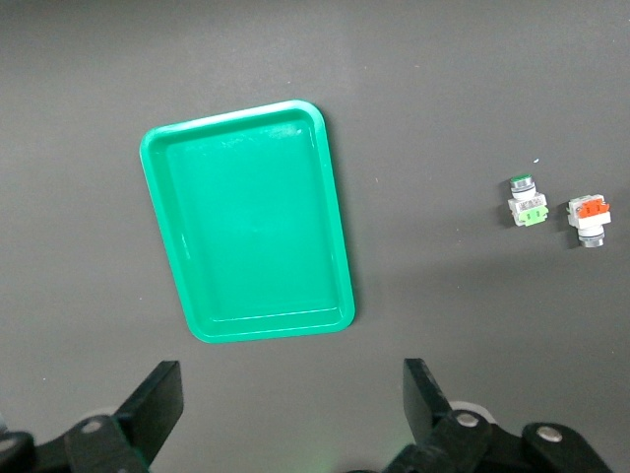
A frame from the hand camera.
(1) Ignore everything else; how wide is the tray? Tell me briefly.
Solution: Around 26.3 centimeters, I'd say.
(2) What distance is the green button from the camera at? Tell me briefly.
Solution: I'd estimate 48.3 centimeters.
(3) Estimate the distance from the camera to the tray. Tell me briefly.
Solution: 56.7 centimeters, roughly.
